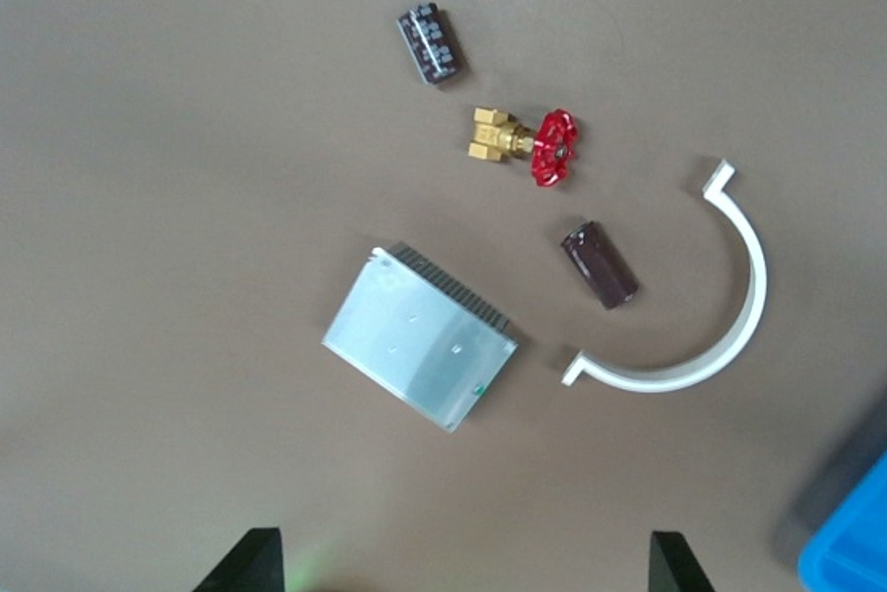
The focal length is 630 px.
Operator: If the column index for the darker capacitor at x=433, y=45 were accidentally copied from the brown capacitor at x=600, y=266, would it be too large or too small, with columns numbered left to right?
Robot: too large
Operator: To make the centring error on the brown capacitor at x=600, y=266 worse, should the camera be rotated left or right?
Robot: left
